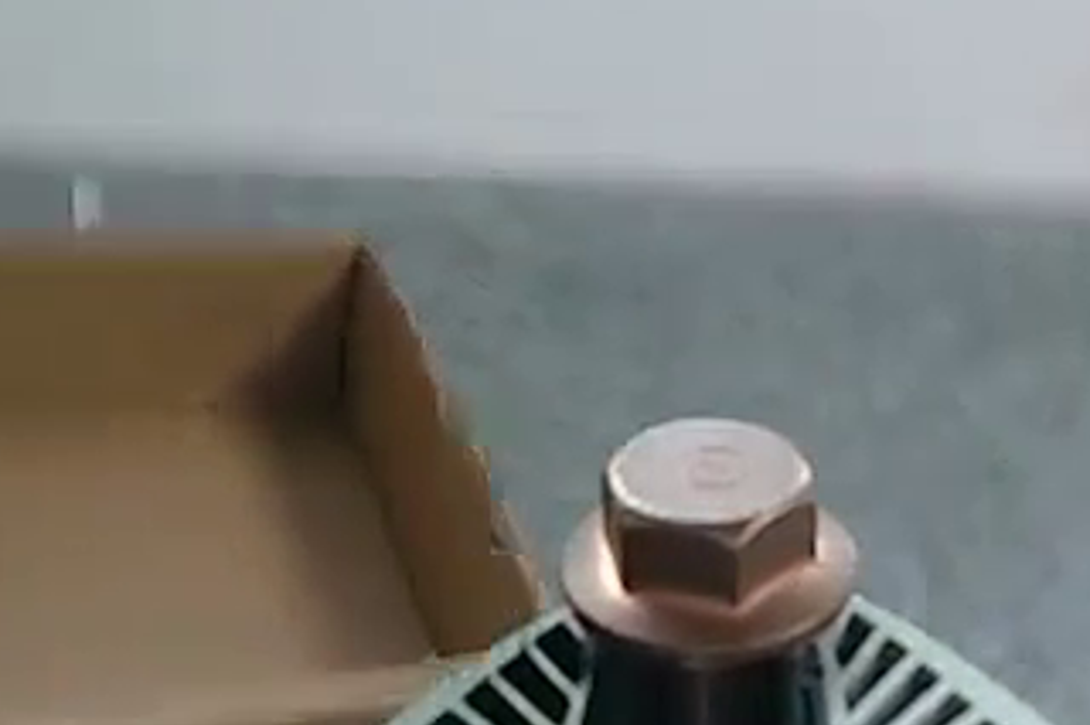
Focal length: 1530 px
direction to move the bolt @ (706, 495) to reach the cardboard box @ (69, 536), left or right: left
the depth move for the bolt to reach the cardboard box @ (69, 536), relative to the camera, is farther
